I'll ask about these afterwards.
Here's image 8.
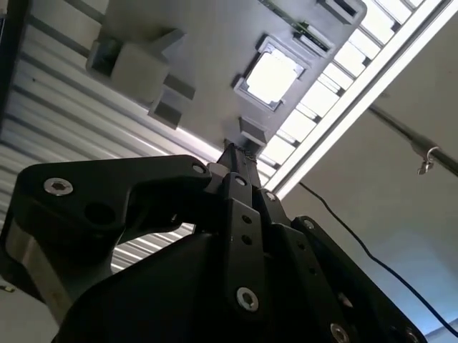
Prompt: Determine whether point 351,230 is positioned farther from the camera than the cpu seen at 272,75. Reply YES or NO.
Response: YES

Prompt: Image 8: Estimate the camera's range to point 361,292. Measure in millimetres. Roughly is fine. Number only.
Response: 89

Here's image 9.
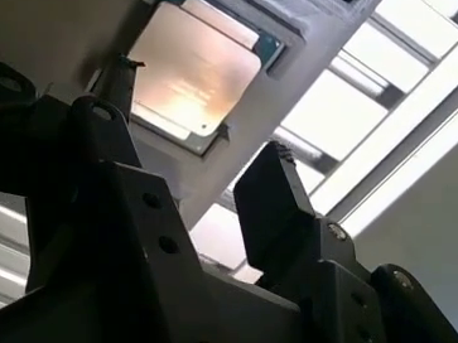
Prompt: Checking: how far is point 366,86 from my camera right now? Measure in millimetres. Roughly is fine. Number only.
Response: 208

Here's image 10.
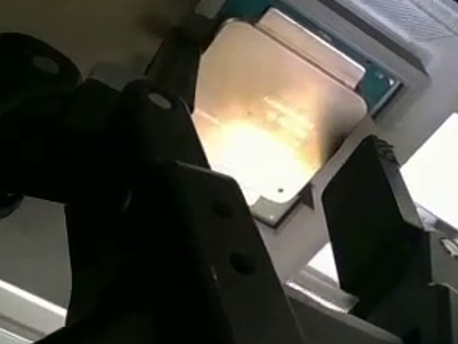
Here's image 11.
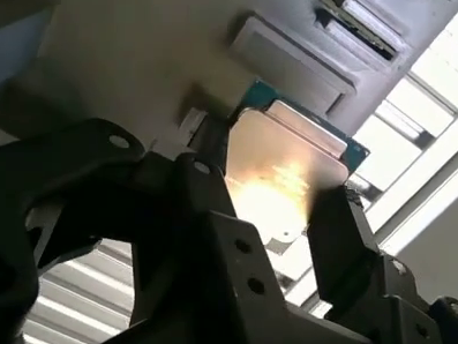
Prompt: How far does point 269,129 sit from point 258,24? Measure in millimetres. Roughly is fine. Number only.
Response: 74

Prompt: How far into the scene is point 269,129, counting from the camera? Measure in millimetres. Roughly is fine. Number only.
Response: 138

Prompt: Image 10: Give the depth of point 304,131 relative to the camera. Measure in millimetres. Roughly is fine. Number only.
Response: 152

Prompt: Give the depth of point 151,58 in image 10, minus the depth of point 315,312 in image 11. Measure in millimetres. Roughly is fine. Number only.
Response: -131

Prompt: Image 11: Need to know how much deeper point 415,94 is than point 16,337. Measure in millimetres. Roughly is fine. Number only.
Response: 152

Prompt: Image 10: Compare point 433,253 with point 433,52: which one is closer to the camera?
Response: point 433,253

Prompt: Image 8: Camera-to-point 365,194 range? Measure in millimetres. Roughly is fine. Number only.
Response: 1426

